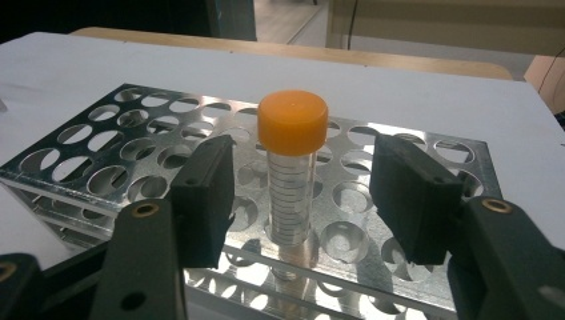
what depth is the metal rack at pixel (100,140) at
I need it in cm. Format: JSON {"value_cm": 16.6}
I'd like to know which is nearer the camera: the point at (469,294) or the point at (393,28). Format: JSON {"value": "point at (469,294)"}
What's the camera depth reading for the point at (247,67) (cm)? Format: JSON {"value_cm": 40.3}
Which sits in front relative to the camera, the point at (257,18) or the point at (304,127)? Format: JSON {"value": "point at (304,127)"}
camera to the point at (280,232) distance pls
I need it in cm. Format: JSON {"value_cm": 11.1}
So how far away from us is the point at (237,118) in this picture (cm)? Format: JSON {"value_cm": 18.0}
